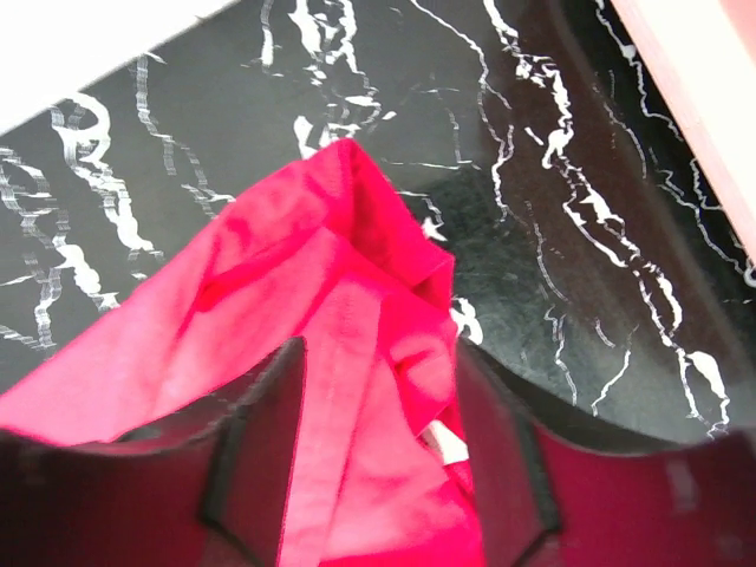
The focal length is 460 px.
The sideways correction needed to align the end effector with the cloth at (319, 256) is 2.7 centimetres to the left.
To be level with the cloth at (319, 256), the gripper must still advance 6.5 centimetres.
